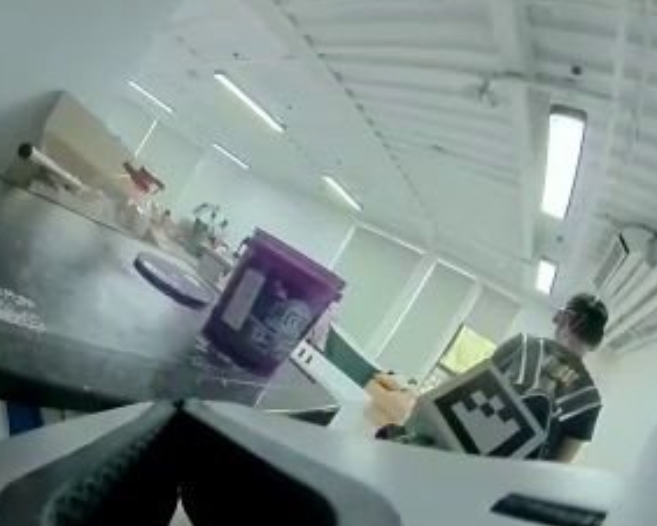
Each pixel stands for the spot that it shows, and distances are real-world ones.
Point 455,161 and point 415,140 sit about 0.44 m from each other.
The nearer to the camera, of point 208,31 and point 455,77, is point 455,77.
The segment joining point 220,40 and point 129,450 has a length of 3.98 m.
From where the picture was taken, point 129,450 is about 0.07 m away.
